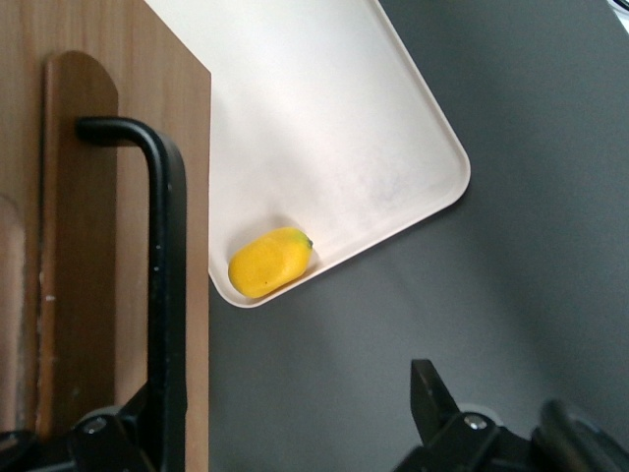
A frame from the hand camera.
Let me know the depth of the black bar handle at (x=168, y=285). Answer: 112 millimetres, roughly.
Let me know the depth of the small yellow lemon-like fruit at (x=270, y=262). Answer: 334 millimetres, roughly.
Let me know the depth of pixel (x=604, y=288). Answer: 329 millimetres, roughly.
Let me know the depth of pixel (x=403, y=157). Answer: 356 millimetres, roughly.
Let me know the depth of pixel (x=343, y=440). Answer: 370 millimetres, roughly.
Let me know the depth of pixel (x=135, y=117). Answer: 153 millimetres, roughly.
